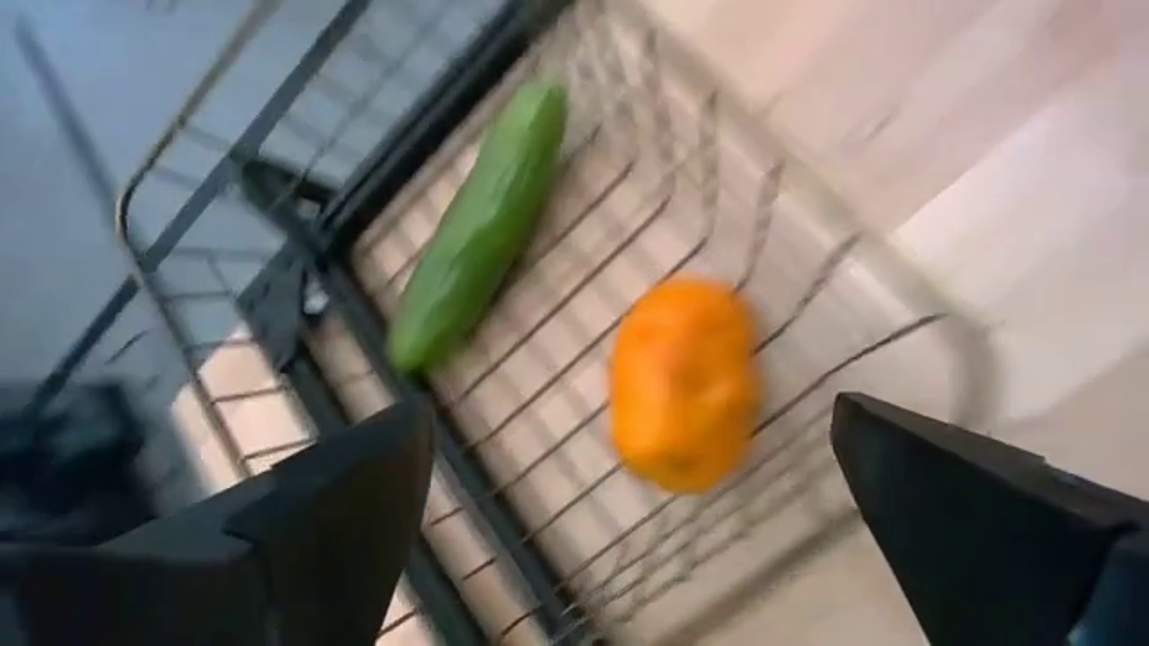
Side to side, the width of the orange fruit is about 6 centimeters.
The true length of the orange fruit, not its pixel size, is 9 centimeters.
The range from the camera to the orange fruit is 23 centimeters.
